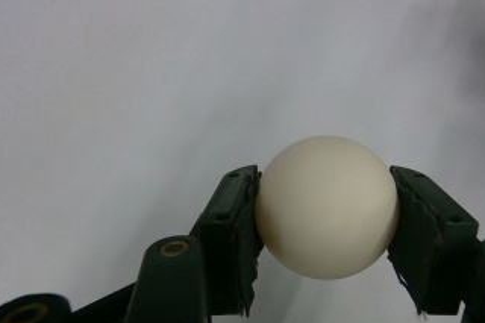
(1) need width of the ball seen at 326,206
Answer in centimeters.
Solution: Approximately 3.4 cm.
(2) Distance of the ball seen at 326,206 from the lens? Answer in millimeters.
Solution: Looks like 70 mm.
